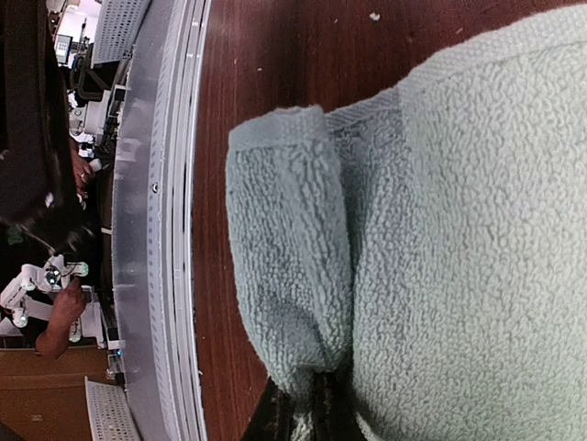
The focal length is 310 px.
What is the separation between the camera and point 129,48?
0.641 metres

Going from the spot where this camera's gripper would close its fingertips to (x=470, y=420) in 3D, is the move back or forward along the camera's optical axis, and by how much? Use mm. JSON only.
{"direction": "back", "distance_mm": 34}

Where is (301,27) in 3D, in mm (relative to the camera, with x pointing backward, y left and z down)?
(-119, -1, -84)

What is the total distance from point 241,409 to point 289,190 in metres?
0.137

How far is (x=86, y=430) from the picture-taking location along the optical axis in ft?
5.318

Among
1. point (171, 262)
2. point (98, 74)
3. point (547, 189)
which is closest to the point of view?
point (547, 189)

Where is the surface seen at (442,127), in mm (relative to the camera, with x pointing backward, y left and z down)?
(-67, -35, -22)

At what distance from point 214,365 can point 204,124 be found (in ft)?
0.515

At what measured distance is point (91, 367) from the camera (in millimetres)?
1837

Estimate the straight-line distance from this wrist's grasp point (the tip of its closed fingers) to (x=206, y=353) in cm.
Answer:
11.8

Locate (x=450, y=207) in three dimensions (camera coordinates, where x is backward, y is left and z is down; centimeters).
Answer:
(-6.7, -3.6, -0.3)

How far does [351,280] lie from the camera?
0.277 ft

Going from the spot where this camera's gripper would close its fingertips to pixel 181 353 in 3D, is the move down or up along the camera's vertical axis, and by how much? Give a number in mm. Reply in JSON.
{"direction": "down", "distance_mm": 56}

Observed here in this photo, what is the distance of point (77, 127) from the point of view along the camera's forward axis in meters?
0.761

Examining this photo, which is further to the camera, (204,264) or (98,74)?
(98,74)

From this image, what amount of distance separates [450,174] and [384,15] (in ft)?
0.196

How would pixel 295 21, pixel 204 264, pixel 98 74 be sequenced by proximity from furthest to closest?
pixel 98 74
pixel 204 264
pixel 295 21

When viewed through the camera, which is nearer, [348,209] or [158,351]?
[348,209]

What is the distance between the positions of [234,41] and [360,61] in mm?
112

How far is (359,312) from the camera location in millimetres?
81

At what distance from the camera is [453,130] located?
65mm

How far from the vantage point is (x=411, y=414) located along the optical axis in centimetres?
6.8

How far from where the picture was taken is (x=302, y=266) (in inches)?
3.35

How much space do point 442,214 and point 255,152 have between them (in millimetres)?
53

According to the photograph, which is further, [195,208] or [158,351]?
[158,351]

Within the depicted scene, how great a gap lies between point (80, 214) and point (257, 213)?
0.054m

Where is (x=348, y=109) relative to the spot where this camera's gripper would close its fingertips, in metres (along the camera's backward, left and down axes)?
(-0.001, -0.014, -0.089)
